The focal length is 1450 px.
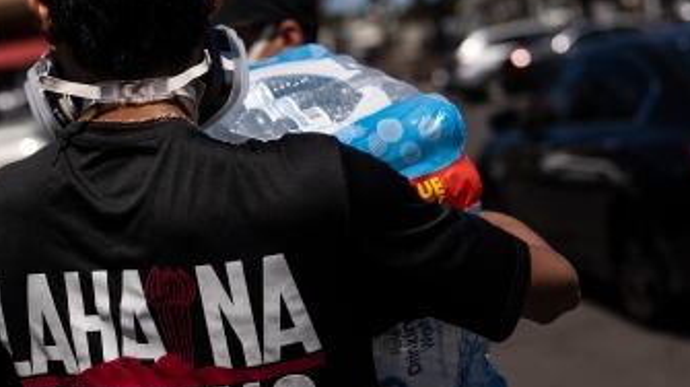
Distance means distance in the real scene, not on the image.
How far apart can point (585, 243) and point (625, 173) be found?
0.75 meters

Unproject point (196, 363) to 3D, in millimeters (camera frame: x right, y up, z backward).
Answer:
(-183, -210, -1793)

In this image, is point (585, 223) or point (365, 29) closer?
point (585, 223)

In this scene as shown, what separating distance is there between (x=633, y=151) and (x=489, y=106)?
2084cm

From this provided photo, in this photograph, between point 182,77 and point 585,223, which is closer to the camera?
point 182,77

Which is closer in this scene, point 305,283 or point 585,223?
point 305,283

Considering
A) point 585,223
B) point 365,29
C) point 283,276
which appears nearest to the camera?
point 283,276

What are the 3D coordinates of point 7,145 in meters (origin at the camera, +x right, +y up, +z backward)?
(-3.08, 0.44, -13.07)

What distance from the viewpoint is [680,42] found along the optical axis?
7.58 m

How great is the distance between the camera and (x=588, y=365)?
7166 millimetres

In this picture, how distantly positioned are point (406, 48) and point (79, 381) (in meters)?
52.4

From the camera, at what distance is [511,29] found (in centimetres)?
3177

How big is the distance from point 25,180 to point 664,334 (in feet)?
19.9

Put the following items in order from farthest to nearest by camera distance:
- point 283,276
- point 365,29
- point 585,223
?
point 365,29
point 585,223
point 283,276

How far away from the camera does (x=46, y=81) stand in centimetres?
189

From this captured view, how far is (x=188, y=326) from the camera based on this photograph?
1777 mm

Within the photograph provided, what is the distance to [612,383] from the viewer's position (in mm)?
6758

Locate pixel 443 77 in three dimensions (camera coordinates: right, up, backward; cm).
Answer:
(209, 249, -3147)

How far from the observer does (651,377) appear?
676cm

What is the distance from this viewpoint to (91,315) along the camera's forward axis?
180 centimetres

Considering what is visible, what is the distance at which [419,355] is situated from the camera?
1994mm

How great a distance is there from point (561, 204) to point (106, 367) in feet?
21.5

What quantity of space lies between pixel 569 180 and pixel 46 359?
20.9ft
